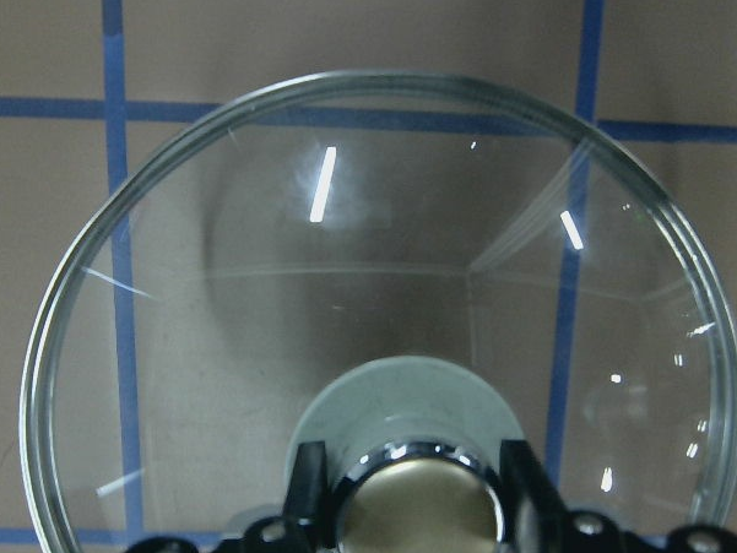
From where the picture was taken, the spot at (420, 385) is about 166 mm away.
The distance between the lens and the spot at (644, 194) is 192 mm.
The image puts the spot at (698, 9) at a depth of 279 mm.
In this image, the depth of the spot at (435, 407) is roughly 163 mm.
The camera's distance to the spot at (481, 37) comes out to 279 mm.
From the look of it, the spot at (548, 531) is 116 mm from the camera.
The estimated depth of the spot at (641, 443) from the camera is 324 mm.
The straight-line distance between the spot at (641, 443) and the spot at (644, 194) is 191 mm.
